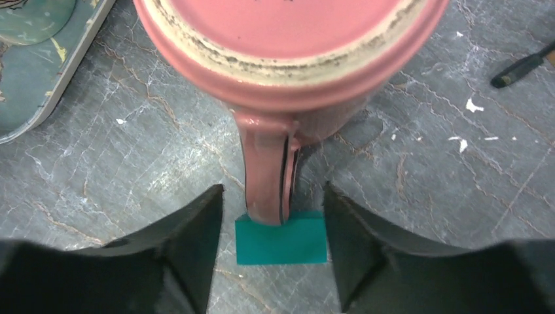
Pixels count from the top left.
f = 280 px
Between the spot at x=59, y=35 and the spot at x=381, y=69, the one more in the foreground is the spot at x=381, y=69.
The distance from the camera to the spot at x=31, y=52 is 19 centimetres.
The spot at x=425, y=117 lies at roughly 18 centimetres from the camera.
